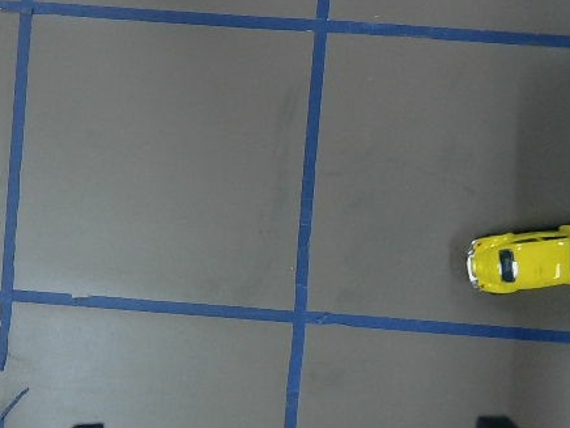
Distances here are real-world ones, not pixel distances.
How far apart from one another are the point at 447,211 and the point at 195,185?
0.687 feet

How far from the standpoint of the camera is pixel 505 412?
51.6 cm

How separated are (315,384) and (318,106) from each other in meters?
0.23

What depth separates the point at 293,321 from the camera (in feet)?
1.66

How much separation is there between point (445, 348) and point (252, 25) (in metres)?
0.31

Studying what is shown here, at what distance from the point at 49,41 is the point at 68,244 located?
0.556 feet

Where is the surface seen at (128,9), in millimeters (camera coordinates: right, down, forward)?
(-129, -168, 490)

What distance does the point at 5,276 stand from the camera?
49.6 cm

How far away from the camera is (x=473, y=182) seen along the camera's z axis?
507mm

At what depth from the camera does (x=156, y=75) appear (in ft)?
1.62

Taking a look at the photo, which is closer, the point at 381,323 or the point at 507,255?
the point at 507,255

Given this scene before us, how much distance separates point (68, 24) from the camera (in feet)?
1.60

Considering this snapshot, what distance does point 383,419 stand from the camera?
1.680 feet

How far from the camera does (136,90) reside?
0.49 m

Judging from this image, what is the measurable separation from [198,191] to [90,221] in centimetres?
9.3

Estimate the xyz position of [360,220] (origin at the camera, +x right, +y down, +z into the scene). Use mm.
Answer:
(62, 5, 504)

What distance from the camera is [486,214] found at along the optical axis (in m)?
0.51

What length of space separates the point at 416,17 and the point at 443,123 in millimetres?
89

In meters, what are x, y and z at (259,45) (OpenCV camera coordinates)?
(-0.021, -0.139, 0.495)
